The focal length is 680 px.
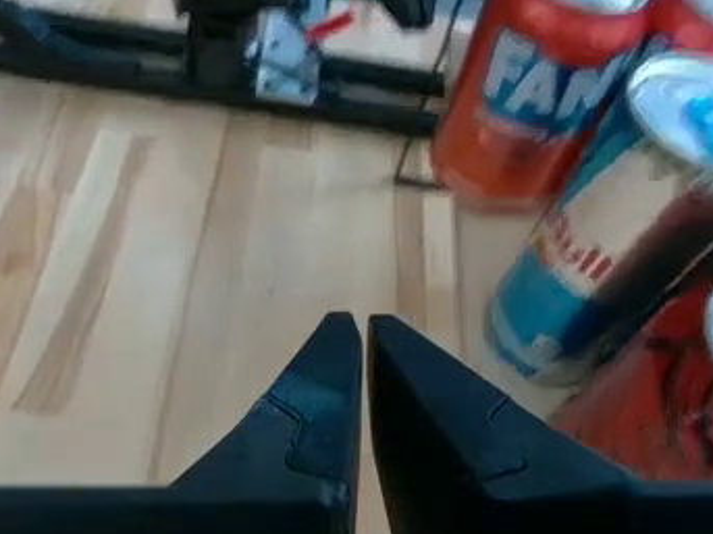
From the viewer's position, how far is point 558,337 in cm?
26.7

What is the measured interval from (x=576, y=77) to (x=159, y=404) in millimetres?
295

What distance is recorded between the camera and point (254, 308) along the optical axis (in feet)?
1.50

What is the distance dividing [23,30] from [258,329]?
30.1cm

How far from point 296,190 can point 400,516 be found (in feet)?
1.48

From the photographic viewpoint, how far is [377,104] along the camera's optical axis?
0.57 m

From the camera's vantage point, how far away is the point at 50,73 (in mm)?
534

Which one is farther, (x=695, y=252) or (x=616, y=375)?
(x=695, y=252)

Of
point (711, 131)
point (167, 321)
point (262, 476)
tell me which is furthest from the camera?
point (167, 321)

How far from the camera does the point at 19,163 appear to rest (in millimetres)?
488

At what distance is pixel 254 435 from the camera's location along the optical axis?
0.07m

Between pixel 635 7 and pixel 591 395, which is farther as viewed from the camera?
pixel 635 7

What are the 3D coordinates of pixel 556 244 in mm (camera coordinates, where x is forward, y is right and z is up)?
(244, 70, 8)

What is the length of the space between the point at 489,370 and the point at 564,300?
5.8cm

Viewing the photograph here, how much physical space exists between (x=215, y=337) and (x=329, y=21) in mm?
306

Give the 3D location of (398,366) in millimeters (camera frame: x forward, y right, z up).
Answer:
(85, 5, -12)

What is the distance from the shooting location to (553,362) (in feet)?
0.91

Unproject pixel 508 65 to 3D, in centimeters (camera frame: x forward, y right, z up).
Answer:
(27.5, 6.1, 8.2)

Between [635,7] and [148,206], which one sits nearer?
[635,7]

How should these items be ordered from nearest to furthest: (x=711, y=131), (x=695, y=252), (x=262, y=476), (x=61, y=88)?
(x=262, y=476)
(x=711, y=131)
(x=695, y=252)
(x=61, y=88)

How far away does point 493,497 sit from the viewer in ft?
0.19

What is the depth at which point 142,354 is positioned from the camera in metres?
0.42

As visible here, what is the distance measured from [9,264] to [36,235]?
29 mm
